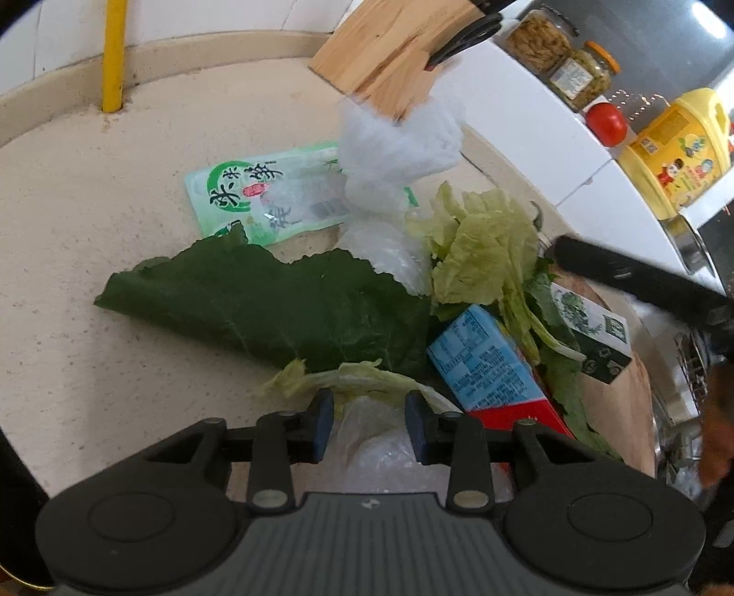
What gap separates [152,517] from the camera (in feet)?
0.154

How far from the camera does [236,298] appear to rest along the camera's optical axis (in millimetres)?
144

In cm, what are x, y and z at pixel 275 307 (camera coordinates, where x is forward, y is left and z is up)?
(14.8, 4.2, 0.4)

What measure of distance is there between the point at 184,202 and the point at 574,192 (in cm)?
49.9

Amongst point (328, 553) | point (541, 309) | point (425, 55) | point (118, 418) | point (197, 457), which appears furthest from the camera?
point (425, 55)

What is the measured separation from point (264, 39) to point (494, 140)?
0.355 m

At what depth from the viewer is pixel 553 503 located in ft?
0.175

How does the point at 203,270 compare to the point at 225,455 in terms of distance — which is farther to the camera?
the point at 203,270

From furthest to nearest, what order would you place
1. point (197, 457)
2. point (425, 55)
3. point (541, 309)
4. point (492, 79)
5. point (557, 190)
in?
point (557, 190), point (492, 79), point (425, 55), point (541, 309), point (197, 457)

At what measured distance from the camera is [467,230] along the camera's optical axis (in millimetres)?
171

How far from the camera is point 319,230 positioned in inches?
9.09

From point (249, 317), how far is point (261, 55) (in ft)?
1.295

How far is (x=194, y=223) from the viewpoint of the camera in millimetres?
185

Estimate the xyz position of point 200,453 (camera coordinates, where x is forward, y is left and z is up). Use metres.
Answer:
(0.071, 0.041, -0.033)

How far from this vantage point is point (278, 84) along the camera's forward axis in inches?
12.61

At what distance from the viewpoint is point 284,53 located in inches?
14.02

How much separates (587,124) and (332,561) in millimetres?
569

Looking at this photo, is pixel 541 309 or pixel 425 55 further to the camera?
pixel 425 55

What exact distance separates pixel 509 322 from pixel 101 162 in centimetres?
28.8

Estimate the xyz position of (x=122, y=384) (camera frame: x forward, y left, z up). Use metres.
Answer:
(0.126, 0.115, -0.031)

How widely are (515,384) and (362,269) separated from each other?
3.71 inches

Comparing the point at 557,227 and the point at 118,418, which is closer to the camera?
the point at 118,418

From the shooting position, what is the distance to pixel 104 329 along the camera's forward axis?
13.1cm
